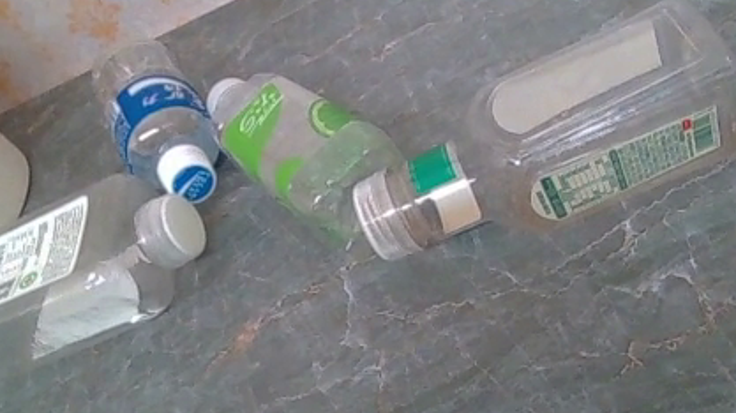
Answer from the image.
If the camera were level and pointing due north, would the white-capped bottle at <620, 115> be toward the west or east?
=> east
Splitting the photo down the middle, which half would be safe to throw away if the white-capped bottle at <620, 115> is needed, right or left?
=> left
